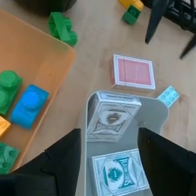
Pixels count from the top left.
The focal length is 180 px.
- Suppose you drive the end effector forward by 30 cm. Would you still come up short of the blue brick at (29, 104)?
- No
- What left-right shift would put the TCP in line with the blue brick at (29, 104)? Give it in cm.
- 9.4 cm left
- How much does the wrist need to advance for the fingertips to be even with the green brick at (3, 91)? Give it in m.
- 0.150 m
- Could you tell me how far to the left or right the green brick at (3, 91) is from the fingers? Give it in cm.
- 13.5 cm left
